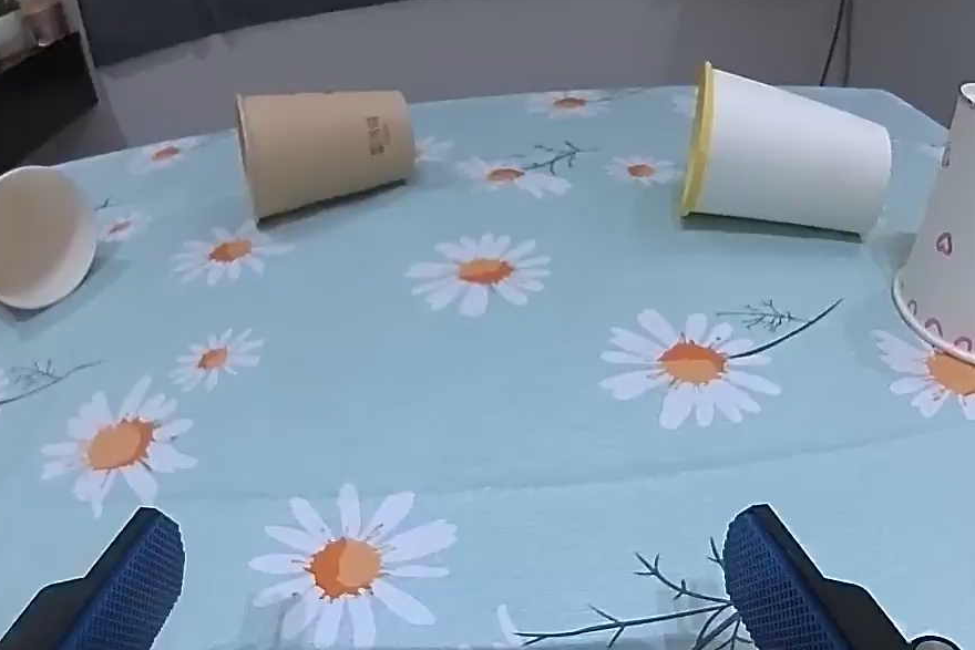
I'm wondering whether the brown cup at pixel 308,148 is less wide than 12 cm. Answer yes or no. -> yes
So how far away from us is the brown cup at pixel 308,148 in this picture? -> 32.5 cm
